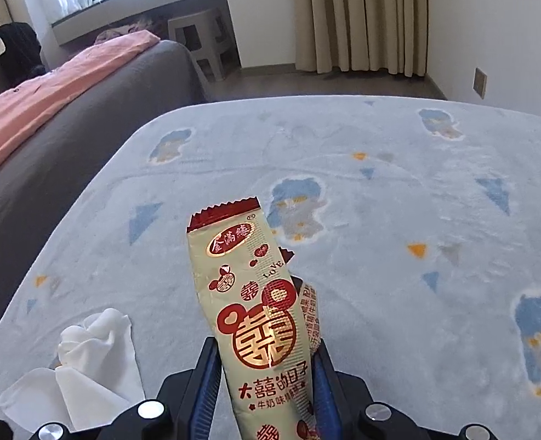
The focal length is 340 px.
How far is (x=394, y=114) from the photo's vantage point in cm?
40.0

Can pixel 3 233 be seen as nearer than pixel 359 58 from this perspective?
Yes

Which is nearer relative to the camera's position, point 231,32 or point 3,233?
point 3,233

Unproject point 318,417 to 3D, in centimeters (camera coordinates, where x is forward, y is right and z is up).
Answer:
(8.8, 1.5, -5.9)

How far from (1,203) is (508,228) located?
68.9 cm

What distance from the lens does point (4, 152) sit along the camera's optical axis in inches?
18.92

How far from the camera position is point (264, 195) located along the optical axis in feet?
1.009

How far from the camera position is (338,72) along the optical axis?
1.759m

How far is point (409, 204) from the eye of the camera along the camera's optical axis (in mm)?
273

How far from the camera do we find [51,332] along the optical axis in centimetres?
22.4

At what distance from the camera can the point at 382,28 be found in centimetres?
146.9

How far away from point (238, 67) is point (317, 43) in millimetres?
637

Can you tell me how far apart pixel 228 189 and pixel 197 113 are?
0.215 meters

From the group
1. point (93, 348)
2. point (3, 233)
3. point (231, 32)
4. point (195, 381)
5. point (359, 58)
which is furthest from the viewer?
point (231, 32)

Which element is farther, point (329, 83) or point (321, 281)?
point (329, 83)

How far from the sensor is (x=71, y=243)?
0.303m

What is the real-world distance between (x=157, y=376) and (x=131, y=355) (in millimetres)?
27

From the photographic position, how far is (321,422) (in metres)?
0.084

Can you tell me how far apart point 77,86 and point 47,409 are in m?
0.746

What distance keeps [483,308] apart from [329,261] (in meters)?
0.118

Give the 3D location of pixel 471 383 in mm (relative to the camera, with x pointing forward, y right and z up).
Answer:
(155, 120, -92)

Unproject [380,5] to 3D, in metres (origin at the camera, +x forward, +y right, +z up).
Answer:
(1.390, 0.547, 1.106)

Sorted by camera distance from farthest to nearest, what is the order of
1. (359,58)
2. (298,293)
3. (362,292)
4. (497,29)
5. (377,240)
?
(359,58)
(497,29)
(377,240)
(362,292)
(298,293)
